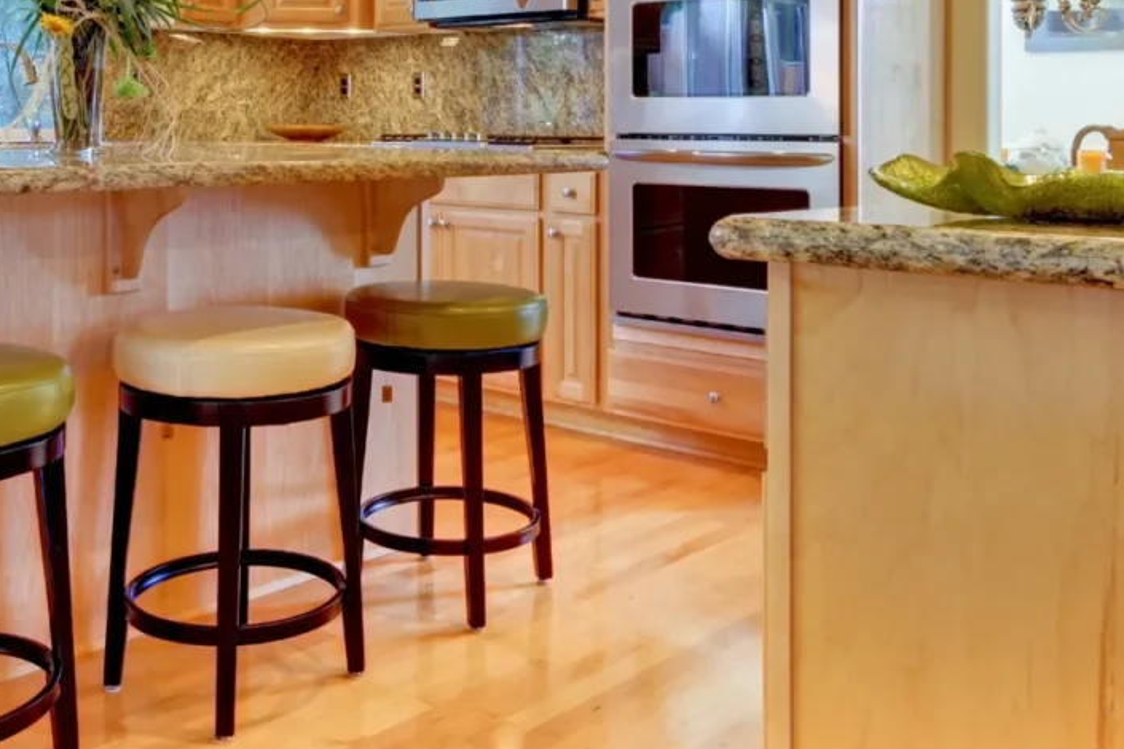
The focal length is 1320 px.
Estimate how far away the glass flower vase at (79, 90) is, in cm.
236.5
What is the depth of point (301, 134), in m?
4.914
